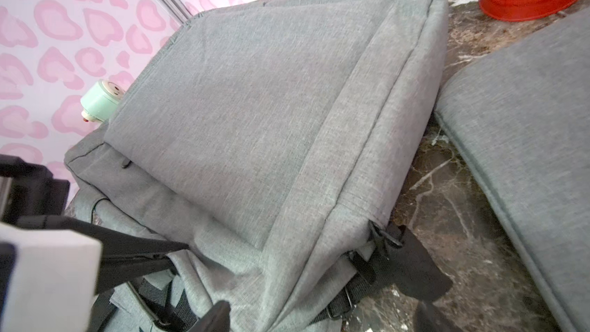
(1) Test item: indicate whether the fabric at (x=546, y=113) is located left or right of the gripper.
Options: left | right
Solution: right
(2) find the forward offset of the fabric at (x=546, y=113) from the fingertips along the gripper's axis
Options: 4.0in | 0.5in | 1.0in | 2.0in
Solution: 4.0in
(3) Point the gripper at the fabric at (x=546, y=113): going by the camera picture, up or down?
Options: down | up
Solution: up
